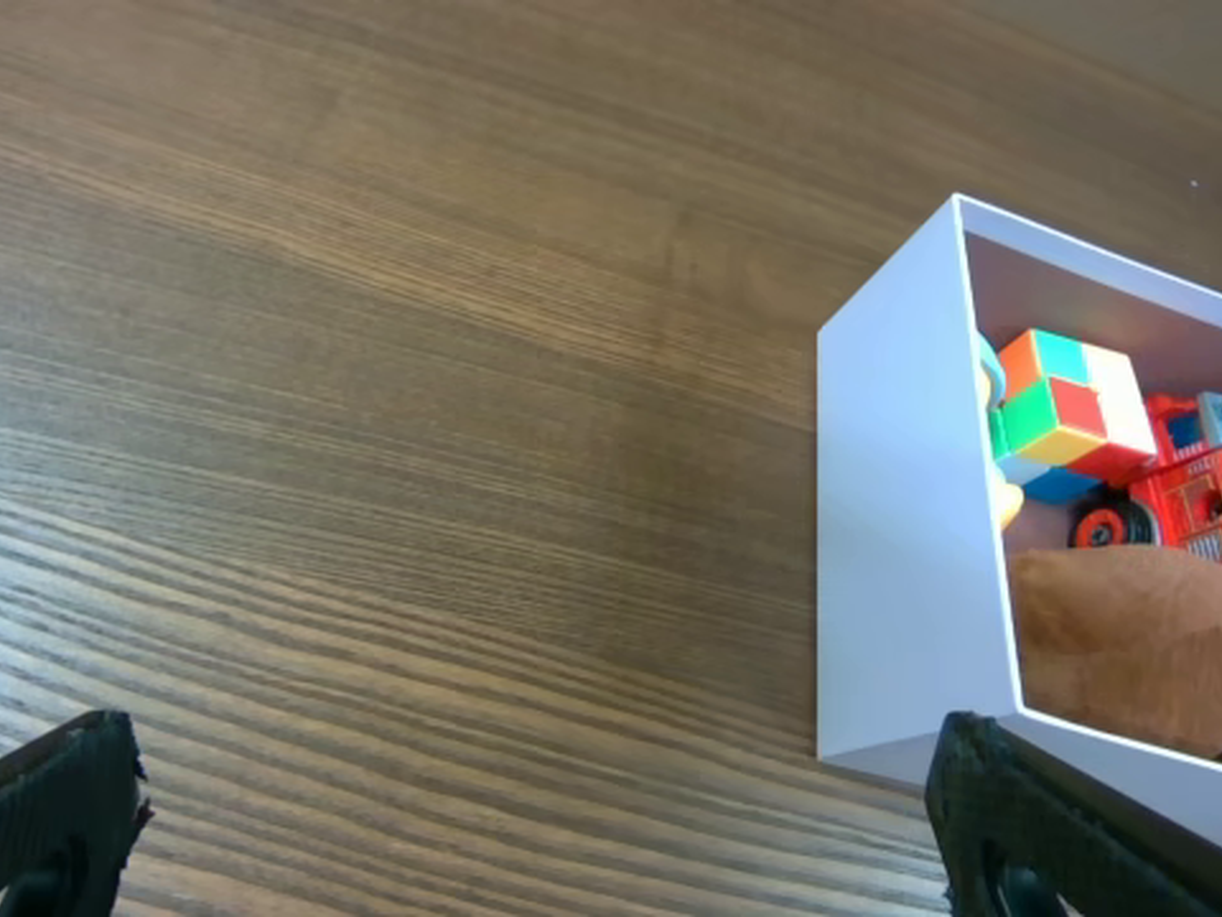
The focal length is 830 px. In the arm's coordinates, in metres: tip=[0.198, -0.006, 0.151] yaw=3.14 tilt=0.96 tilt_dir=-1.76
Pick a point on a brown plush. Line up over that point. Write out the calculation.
Brown plush: pixel (1151, 640)
Spot straight below the gripper: (380, 834)
Error right in the image: about 0.226 m
Error up in the image: about 0.056 m
Image right, in the arm's axes = (cos(yaw), sin(yaw)) = (cos(3.14), sin(3.14)) = (-1.000, 0.002)
Image up, in the arm's axes = (-sin(yaw), cos(yaw)) = (-0.002, -1.000)
Move = error right * image right + error up * image up = 0.226 * (-1.000, 0.002) + 0.056 * (-0.002, -1.000) = (-0.226, -0.056) m
Goal = tip + move = (0.198, -0.006) + (-0.226, -0.056) = (-0.028, -0.062) m
Distance to move = sqrt((-0.226)^2 + (-0.056)^2) = 0.233 m
Lined up before moving (within 0.02 m)? 0.233 >= 0.02, so no
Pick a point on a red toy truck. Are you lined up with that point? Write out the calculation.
Red toy truck: pixel (1218, 500)
Spot straight below the gripper: (380, 834)
Error right in the image: about 0.304 m
Error up in the image: about 0.121 m
Image right, in the arm's axes = (cos(yaw), sin(yaw)) = (cos(3.14), sin(3.14)) = (-1.000, 0.002)
Image up, in the arm's axes = (-sin(yaw), cos(yaw)) = (-0.002, -1.000)
Move = error right * image right + error up * image up = 0.304 * (-1.000, 0.002) + 0.121 * (-0.002, -1.000) = (-0.304, -0.120) m
Goal = tip + move = (0.198, -0.006) + (-0.304, -0.120) = (-0.106, -0.126) m
Distance to move = sqrt((-0.304)^2 + (-0.120)^2) = 0.327 m
Lined up (within 0.02 m)? 0.327 >= 0.02, so no
